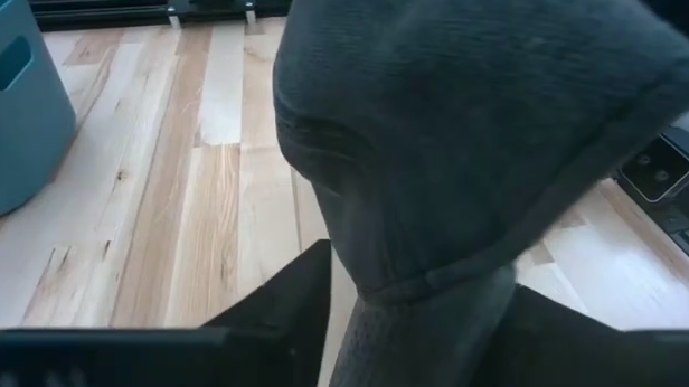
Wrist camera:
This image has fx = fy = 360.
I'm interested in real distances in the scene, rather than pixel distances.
(1) Based on this photo, what's the distance between point column 60, row 140 and point column 374, row 339?
Solution: 0.363 m
(2) What's the depth of point column 100, row 203 in this frame?
Solution: 0.291 m
(3) Please verify whether the lens is less than 0.8 m from point column 60, row 140. True or false?
Solution: true
(4) how far is it point column 50, row 175 to point column 366, row 39
Solution: 0.350 m
(5) From the camera, how far is point column 50, row 175?
Solution: 0.306 m
(6) I want the one farther from the camera, point column 374, row 339 or point column 32, row 25.
Solution: point column 32, row 25
